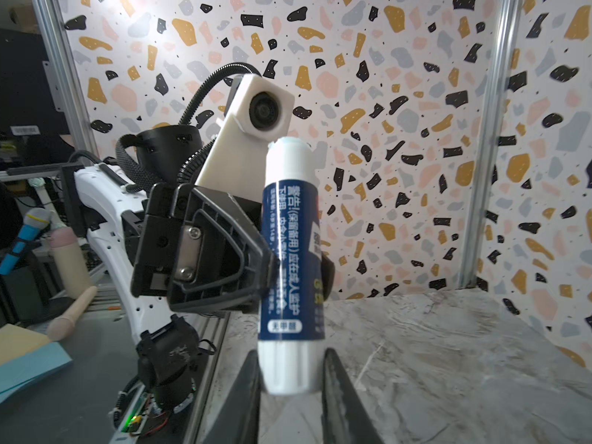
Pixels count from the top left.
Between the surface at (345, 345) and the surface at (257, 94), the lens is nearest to the surface at (257, 94).
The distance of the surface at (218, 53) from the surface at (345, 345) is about 70.5 cm.
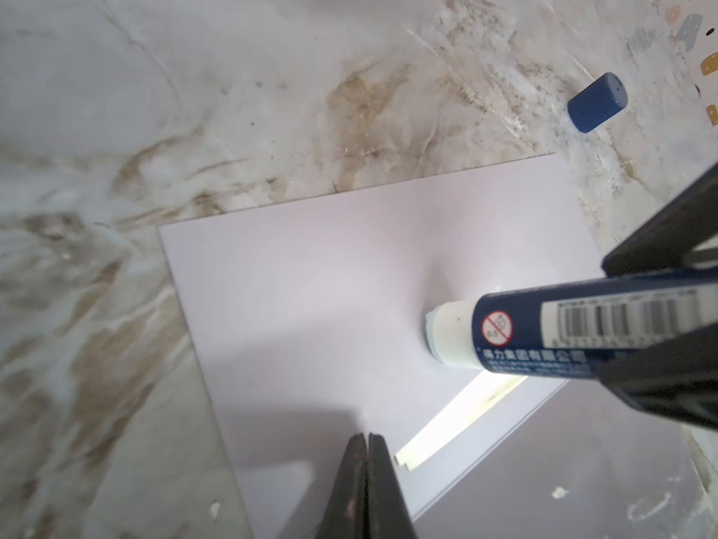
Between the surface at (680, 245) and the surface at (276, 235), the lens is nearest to the surface at (680, 245).
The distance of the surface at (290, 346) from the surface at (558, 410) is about 13.2 cm.
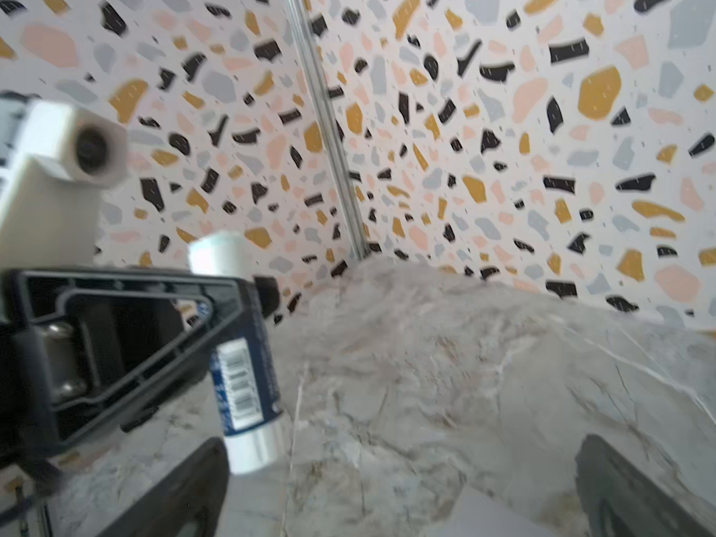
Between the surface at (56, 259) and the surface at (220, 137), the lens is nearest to the surface at (56, 259).
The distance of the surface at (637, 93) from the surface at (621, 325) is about 32.7 cm.
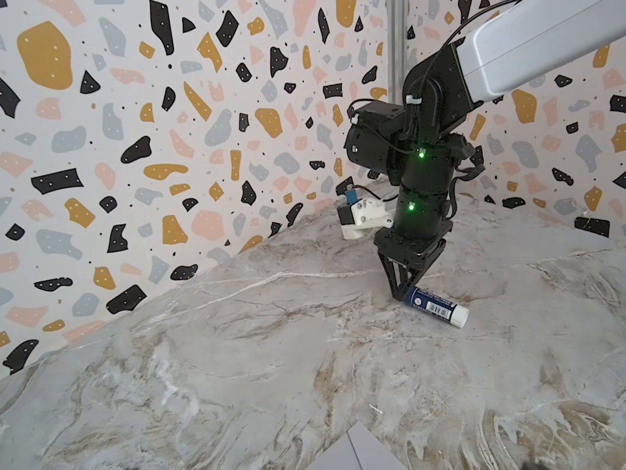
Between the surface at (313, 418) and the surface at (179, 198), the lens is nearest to the surface at (313, 418).
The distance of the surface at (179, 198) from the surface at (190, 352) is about 25.0 cm.
